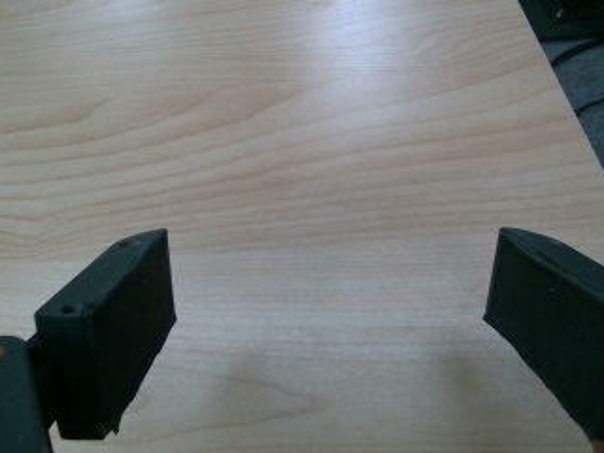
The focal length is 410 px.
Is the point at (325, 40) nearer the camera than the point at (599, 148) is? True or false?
True.
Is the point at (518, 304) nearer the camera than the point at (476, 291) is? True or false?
True.
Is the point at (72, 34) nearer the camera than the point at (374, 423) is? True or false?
False.
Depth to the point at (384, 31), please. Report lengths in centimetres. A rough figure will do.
Somewhere near 20 cm.
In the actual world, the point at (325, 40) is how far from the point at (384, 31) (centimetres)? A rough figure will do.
I'd say 3 cm.
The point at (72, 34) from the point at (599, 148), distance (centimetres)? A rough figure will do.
Approximately 121 cm.
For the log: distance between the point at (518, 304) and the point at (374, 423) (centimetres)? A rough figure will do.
Roughly 5 cm.
